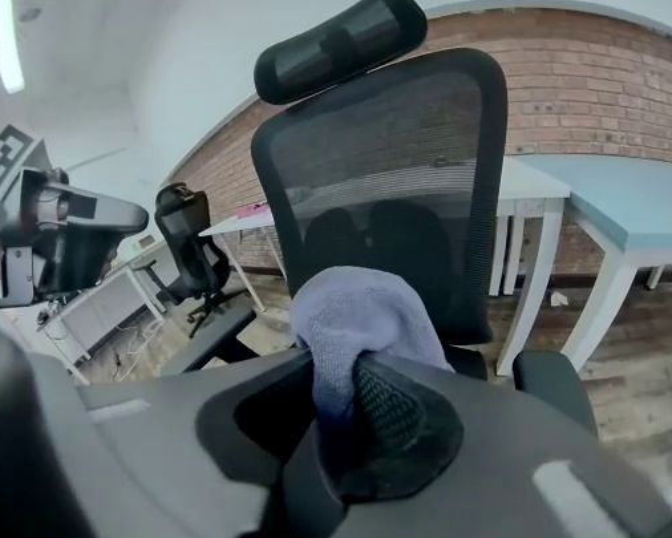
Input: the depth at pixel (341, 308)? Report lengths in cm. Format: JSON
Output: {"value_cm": 10.0}
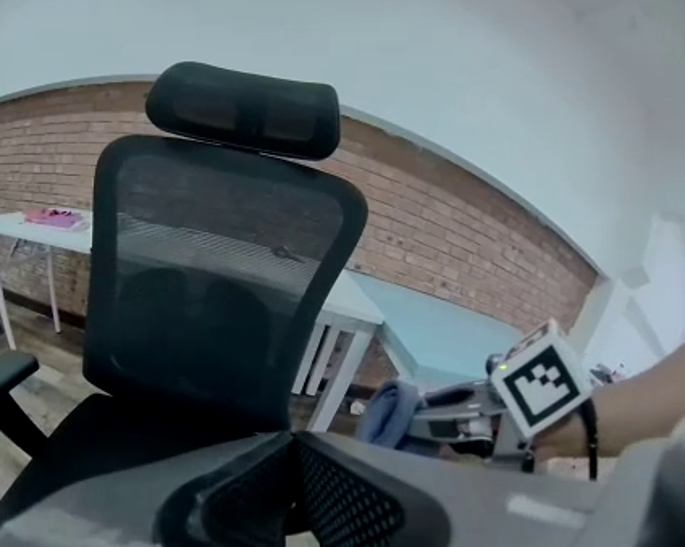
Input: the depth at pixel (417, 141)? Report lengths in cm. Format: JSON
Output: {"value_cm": 106.6}
